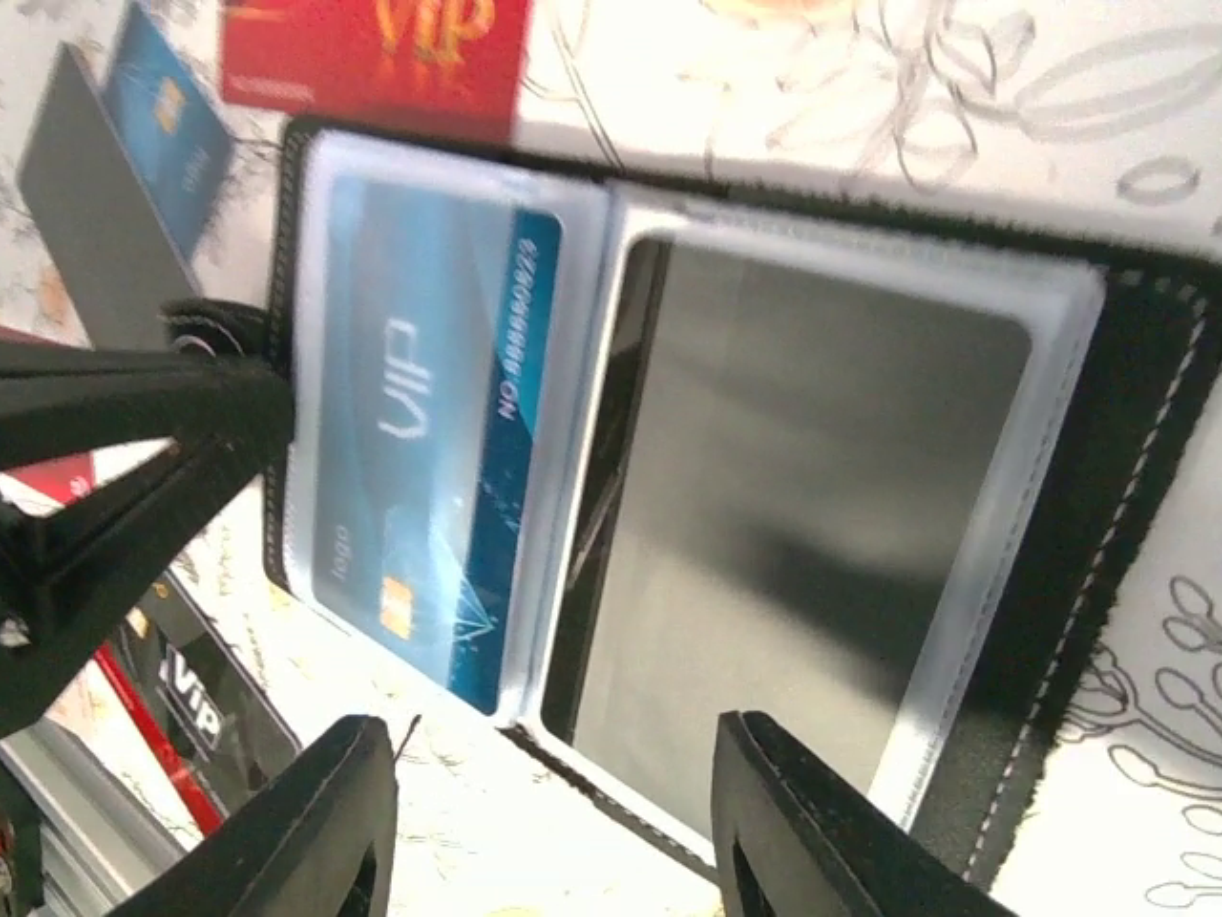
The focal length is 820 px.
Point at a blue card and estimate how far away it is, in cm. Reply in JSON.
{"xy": [440, 258], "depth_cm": 13.5}
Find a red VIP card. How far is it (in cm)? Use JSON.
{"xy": [405, 65], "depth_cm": 14.6}
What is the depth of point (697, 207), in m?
0.117
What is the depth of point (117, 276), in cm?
21.8
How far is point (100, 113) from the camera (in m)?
0.210
